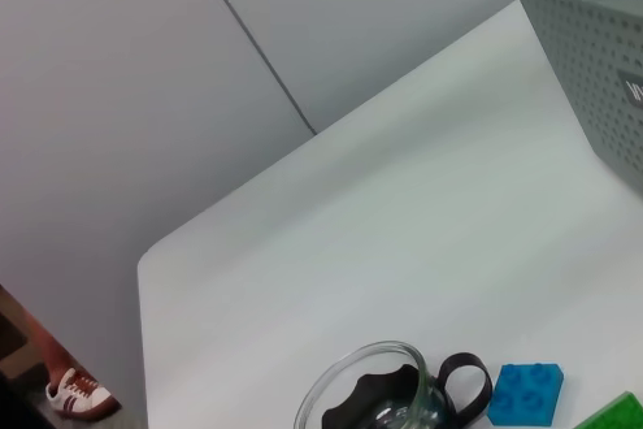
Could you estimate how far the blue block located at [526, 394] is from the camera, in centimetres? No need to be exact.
About 39 centimetres

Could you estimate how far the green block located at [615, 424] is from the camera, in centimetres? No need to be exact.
About 35 centimetres

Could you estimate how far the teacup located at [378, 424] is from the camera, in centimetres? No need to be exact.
About 41 centimetres

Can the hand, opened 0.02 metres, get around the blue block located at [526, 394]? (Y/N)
N

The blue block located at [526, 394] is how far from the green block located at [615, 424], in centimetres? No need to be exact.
About 5 centimetres

